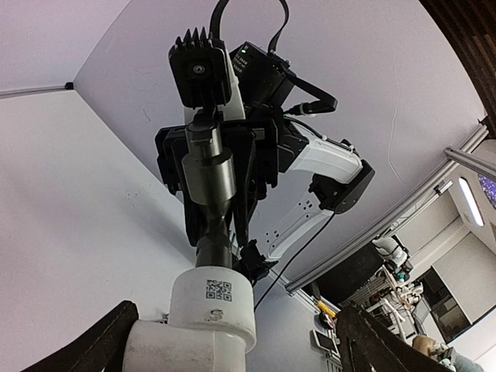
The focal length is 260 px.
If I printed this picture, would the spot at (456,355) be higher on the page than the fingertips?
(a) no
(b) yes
a
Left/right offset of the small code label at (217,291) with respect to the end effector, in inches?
left: 0.4 in
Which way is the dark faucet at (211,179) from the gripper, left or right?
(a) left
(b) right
a
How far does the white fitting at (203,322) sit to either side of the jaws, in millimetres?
left: 14 mm
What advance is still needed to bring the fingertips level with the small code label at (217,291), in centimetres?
0.9 cm
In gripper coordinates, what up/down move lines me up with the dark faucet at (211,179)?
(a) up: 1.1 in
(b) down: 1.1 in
a
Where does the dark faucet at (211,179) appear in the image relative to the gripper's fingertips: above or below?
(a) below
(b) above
b
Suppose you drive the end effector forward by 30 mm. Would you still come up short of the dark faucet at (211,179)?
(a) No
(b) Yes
b
